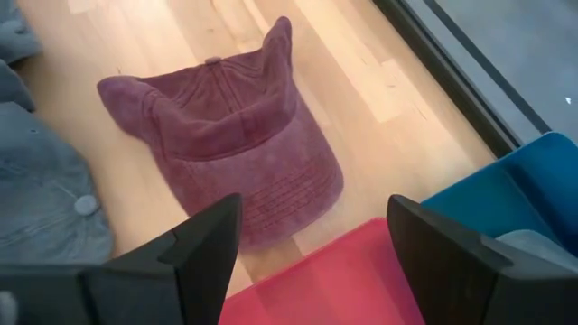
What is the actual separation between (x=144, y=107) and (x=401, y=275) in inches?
10.46

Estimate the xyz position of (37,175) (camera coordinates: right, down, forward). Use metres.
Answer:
(-0.206, 0.011, 0.239)

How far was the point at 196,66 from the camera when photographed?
31.1 centimetres

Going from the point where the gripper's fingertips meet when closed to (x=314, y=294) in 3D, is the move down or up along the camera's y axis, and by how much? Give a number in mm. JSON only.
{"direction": "down", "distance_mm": 94}

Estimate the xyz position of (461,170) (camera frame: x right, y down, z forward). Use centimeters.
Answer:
(18.3, 0.8, 31.0)

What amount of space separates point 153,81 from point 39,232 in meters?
0.16

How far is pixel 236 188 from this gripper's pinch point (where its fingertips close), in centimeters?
13.6

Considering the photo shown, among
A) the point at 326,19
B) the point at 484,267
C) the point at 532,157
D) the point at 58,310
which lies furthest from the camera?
the point at 326,19

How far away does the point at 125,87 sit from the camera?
0.24 meters

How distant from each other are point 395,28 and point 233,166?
0.28 m

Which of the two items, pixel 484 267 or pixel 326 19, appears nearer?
pixel 484 267

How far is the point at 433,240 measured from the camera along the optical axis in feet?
0.26

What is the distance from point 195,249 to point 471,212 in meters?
0.31

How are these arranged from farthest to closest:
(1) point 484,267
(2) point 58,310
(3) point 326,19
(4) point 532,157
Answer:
(3) point 326,19 > (4) point 532,157 > (1) point 484,267 > (2) point 58,310

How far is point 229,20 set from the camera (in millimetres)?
340

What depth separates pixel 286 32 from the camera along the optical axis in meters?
0.28

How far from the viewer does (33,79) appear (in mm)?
281

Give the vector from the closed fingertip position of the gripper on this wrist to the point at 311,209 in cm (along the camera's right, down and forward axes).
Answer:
(0.7, 2.0, 13.2)

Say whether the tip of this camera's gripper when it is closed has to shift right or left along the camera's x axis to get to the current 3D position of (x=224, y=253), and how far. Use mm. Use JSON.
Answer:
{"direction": "left", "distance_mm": 29}

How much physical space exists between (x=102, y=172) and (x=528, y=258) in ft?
0.96

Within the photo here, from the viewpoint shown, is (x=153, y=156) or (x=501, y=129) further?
(x=501, y=129)

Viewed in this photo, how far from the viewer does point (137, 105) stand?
9.46 inches

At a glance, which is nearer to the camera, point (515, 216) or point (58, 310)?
point (58, 310)

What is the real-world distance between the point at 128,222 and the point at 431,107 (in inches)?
12.99

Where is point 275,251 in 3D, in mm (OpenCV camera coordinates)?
(-11, 76, 254)

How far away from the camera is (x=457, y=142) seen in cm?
32.2

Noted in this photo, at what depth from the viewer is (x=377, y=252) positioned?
270 mm
